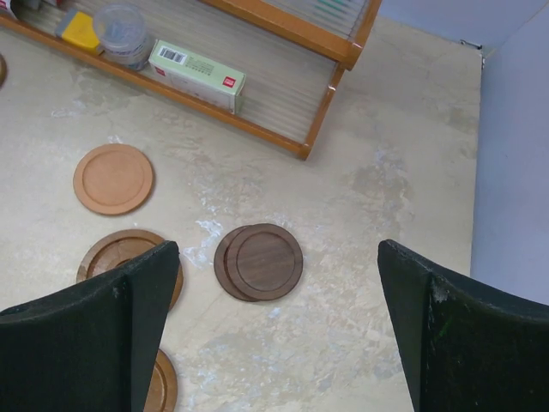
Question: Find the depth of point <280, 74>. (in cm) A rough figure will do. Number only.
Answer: 48

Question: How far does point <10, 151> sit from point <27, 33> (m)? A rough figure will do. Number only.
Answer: 0.15

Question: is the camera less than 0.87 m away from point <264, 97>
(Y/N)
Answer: Y

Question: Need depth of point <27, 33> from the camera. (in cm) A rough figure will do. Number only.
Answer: 41

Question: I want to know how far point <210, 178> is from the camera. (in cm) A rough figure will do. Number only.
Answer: 42

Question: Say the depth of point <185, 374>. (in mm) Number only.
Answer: 359

